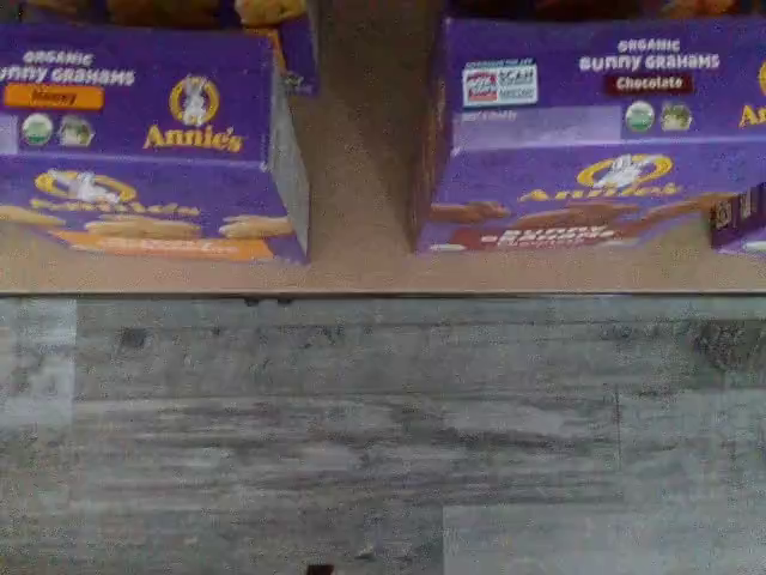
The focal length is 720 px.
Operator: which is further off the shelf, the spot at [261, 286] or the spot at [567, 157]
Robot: The spot at [567, 157] is higher.
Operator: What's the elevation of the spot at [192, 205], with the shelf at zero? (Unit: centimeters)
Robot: It's 15.1 cm up.
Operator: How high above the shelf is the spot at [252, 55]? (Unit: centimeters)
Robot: Its height is 20.2 cm.
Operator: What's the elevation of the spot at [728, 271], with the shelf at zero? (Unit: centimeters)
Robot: Its height is 0.0 cm.
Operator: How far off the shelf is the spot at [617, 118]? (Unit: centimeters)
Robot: It's 20.4 cm up.
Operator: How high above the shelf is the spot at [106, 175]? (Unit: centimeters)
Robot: It's 18.6 cm up.
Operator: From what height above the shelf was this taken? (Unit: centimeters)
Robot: The camera is at 43.8 cm.
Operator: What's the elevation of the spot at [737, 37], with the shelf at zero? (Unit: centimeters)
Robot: Its height is 20.4 cm.
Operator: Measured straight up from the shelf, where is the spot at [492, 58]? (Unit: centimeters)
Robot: Its height is 20.4 cm.
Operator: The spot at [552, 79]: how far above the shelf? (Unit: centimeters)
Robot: Its height is 20.5 cm.
